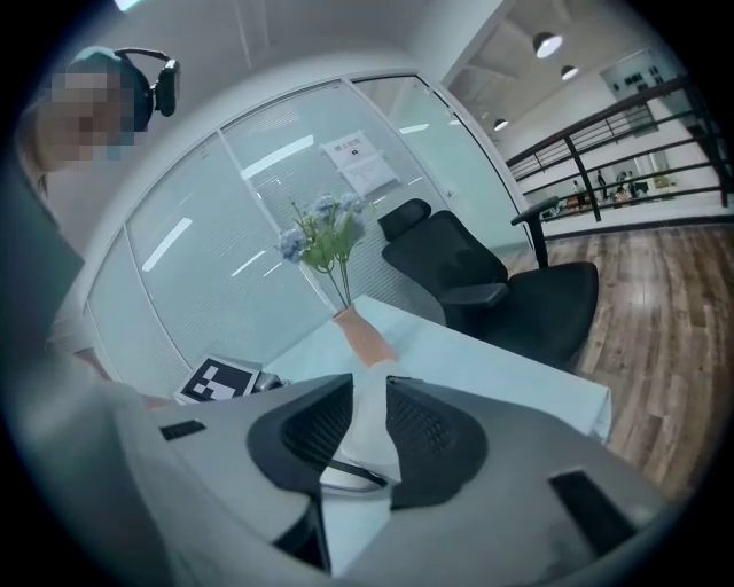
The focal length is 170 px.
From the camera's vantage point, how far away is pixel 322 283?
1.004 meters

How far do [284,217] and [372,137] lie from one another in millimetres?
862

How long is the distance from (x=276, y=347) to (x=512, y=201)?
99.70 inches

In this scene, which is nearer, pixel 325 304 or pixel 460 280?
pixel 460 280

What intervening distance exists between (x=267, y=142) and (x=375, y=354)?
143.5cm

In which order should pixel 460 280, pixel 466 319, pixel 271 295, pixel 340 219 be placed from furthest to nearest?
pixel 271 295, pixel 460 280, pixel 466 319, pixel 340 219

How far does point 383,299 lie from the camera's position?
3.574ft

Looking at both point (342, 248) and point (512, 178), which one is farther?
point (512, 178)

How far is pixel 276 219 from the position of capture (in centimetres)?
92.1

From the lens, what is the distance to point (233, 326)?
89.1cm

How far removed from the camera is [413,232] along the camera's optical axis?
942mm

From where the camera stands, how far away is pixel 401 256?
0.889 metres

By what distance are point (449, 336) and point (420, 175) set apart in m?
1.271

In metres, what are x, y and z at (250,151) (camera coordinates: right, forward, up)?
(-0.791, 0.838, 0.931)

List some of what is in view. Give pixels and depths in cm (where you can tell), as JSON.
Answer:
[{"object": "black chair", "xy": [493, 288], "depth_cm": 35.4}, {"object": "pale lid", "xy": [365, 453]}]

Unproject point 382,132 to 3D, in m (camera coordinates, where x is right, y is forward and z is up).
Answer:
(0.107, 1.026, 1.184)

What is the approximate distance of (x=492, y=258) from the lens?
82.1 cm

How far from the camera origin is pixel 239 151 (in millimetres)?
818
